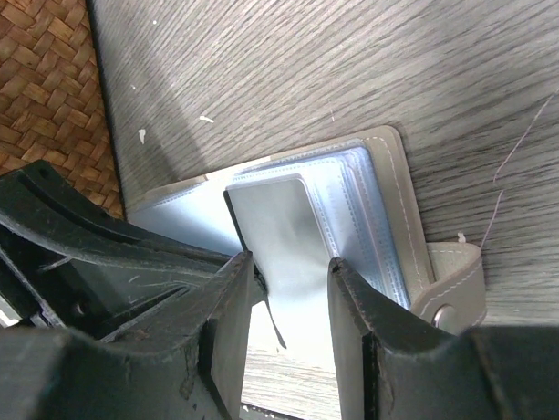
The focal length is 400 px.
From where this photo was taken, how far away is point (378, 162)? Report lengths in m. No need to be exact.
I'd say 0.13 m.

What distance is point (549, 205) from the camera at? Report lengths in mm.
Close to 101 mm.

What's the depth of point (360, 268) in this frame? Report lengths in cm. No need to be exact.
15 cm, roughly.

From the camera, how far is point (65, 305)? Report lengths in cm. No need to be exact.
Looks like 17 cm.

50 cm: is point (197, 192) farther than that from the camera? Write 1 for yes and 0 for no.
0

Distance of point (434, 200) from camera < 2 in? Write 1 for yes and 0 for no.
0

